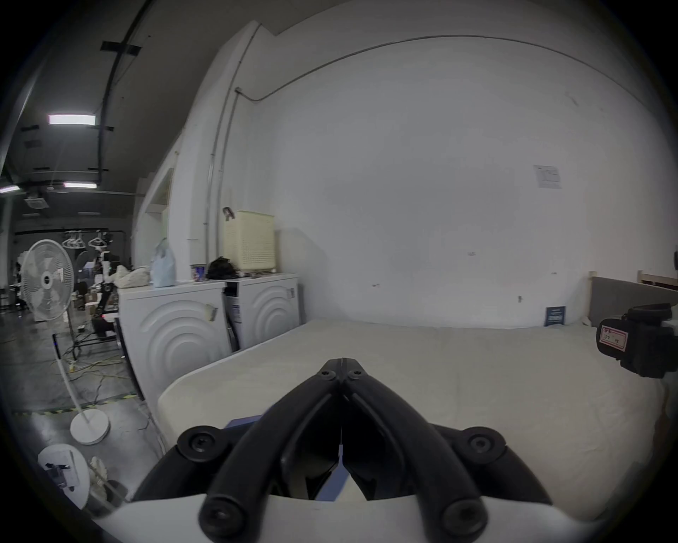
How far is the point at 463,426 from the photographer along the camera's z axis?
343 millimetres

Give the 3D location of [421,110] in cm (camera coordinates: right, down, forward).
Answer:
(60.8, -120.2, 109.6)

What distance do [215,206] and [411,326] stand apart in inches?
80.16

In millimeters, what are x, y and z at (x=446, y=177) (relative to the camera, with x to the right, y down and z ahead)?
(697, -614, 1096)

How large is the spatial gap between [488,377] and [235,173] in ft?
8.544

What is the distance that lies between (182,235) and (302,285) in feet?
4.278

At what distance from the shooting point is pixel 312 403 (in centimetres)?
6.8

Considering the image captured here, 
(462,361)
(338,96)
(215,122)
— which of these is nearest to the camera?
(462,361)

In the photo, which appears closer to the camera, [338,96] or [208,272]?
[208,272]

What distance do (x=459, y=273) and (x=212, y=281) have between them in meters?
1.499

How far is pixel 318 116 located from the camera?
1504mm

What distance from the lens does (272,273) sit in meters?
1.630

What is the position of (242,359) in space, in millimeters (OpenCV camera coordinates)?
(-431, 388, 774)

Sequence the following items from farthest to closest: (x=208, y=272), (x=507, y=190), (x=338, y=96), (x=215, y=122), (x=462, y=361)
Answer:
(x=215, y=122) → (x=338, y=96) → (x=208, y=272) → (x=507, y=190) → (x=462, y=361)

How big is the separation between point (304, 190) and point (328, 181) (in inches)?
9.44

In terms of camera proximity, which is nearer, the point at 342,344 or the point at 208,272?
the point at 342,344

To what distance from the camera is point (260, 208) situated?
1892mm

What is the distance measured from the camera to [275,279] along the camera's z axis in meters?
1.328

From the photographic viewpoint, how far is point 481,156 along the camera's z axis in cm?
96.2

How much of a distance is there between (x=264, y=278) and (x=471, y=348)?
1234mm

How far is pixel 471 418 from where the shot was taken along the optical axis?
0.364m

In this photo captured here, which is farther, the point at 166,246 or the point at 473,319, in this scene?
the point at 473,319

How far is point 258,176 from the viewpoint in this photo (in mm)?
1895
